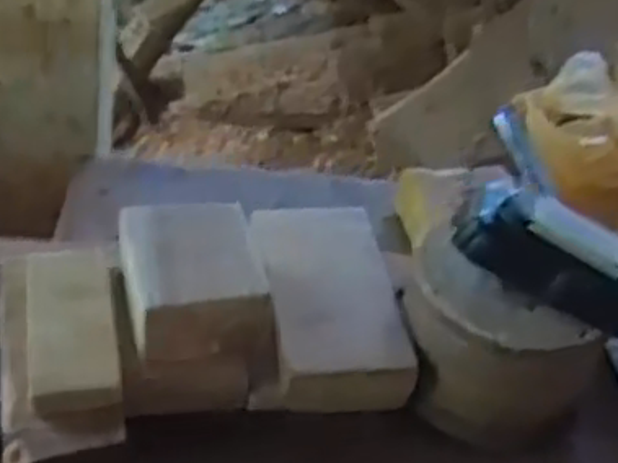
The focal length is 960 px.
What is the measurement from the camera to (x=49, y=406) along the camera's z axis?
1.434ft

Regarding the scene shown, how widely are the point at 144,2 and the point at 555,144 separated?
1837 mm

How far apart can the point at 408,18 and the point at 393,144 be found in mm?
721

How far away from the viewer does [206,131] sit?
7.700ft

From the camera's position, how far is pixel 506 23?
193.0cm

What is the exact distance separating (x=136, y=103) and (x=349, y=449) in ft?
6.633

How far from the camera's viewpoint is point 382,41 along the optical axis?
7.522 feet

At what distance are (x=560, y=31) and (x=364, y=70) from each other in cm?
50.7

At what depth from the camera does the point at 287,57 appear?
2.452 metres

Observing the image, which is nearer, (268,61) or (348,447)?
(348,447)

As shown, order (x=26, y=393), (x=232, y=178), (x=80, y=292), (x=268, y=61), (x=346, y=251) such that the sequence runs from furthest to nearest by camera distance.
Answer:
1. (x=268, y=61)
2. (x=232, y=178)
3. (x=346, y=251)
4. (x=80, y=292)
5. (x=26, y=393)

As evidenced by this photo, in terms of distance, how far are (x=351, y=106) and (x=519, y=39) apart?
41.3cm

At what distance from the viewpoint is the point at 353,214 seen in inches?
22.33

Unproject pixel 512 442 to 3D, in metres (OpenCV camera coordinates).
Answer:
(0.103, 0.108, 0.502)

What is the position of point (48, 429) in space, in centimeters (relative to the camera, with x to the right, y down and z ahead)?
(-11.9, 9.1, 42.8)

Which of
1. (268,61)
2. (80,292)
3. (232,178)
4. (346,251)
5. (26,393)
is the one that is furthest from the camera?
(268,61)

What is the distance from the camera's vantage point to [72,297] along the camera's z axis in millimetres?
488

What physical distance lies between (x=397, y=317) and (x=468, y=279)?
0.042 m

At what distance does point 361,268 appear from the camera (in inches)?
21.04

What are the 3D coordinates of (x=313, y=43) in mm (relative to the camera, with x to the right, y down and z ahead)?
(9, -471, 2453)

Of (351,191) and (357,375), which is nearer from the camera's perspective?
(357,375)

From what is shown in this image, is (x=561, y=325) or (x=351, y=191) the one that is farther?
(x=351, y=191)

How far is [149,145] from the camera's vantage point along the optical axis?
2.378 meters
